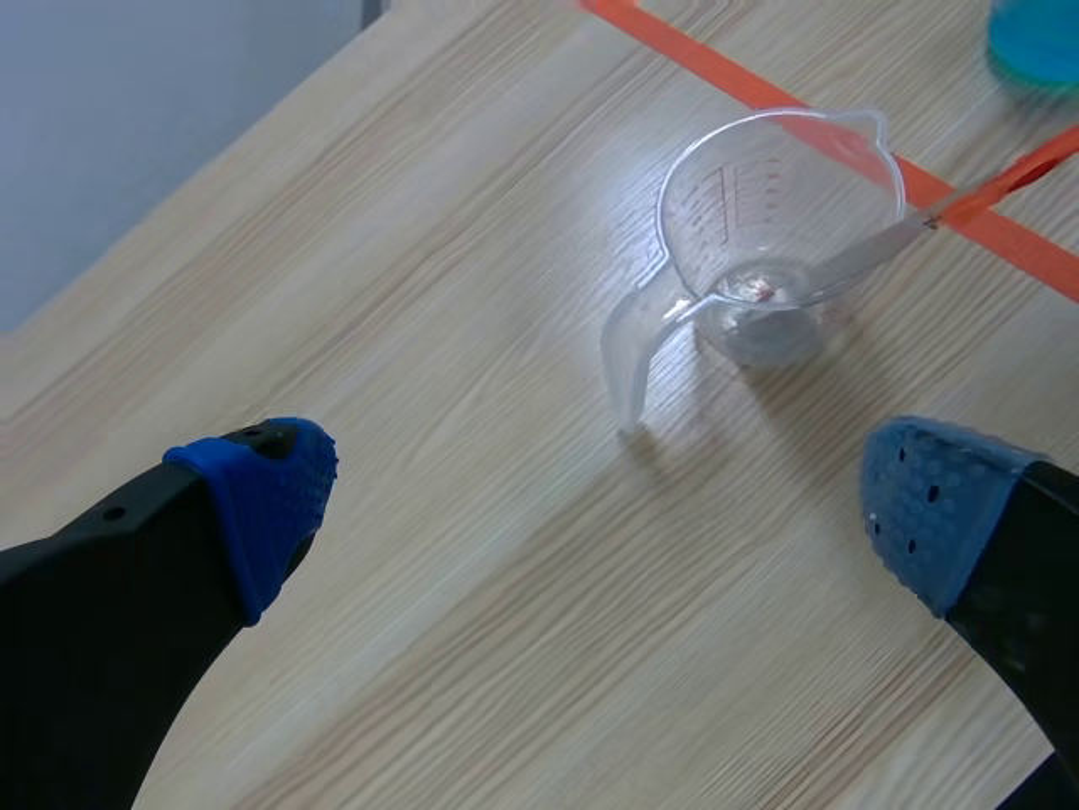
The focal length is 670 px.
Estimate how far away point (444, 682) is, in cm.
31.4
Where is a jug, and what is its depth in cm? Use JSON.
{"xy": [778, 189], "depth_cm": 30.9}
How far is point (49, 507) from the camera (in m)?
0.420
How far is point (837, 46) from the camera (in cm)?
38.5
